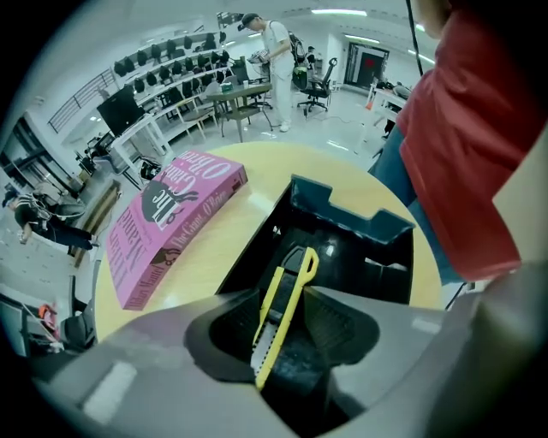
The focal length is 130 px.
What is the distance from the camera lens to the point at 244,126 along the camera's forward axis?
1750 mm

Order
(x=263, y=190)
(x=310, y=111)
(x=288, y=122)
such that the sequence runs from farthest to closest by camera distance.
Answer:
(x=310, y=111), (x=288, y=122), (x=263, y=190)

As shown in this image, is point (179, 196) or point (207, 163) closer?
point (179, 196)

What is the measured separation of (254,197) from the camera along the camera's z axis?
174 millimetres

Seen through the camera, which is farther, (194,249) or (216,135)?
(216,135)

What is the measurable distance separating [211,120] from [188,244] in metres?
3.09

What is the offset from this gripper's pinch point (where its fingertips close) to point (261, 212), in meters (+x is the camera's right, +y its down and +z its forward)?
(-0.028, -0.066, 0.052)

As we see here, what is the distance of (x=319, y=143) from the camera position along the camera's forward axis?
4.610 ft

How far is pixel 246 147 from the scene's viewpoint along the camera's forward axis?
0.783 ft

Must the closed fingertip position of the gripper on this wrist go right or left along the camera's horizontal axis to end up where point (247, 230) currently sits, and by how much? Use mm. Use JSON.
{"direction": "left", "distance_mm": 44}

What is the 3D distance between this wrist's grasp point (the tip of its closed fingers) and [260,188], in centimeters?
12.8

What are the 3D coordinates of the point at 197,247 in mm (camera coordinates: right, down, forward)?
(-100, 32, 144)

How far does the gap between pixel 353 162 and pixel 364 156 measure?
0.22 meters

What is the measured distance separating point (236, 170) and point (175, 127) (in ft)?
10.56

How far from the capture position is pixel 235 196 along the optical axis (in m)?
0.18

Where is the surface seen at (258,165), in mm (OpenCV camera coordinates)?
(-33, -96, 207)

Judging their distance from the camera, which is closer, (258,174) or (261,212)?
(261,212)

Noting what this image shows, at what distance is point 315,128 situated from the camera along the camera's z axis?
1.58 metres

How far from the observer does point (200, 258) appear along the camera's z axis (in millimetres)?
137

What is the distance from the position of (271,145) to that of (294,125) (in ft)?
6.34

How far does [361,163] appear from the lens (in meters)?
1.21

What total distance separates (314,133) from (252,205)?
1888mm

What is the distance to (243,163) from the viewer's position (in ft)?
0.70

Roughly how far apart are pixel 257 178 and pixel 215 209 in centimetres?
7.8

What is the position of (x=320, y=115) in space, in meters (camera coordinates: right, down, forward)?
(0.735, -1.828, 1.786)

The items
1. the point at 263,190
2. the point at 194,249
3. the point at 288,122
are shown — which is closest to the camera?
the point at 194,249
